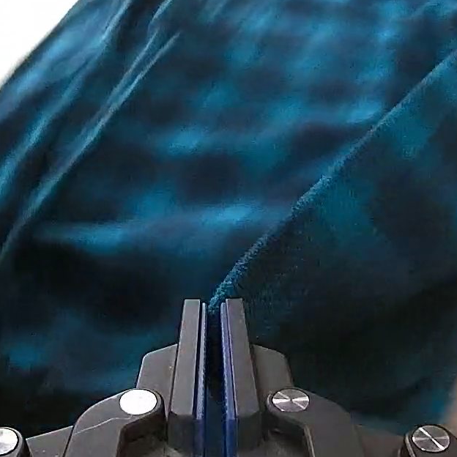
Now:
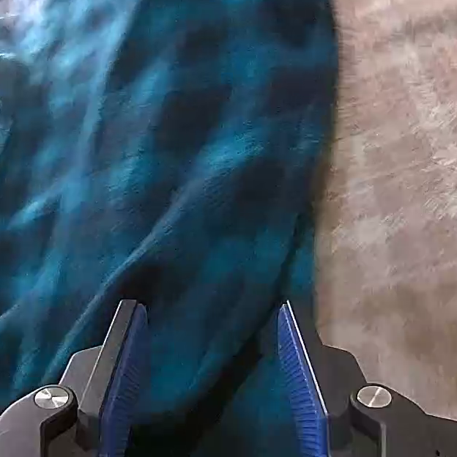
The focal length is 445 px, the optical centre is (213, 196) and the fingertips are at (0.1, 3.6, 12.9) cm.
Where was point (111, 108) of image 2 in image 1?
[316, 103]
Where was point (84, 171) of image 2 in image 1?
[271, 142]
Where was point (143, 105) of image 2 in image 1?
[355, 122]
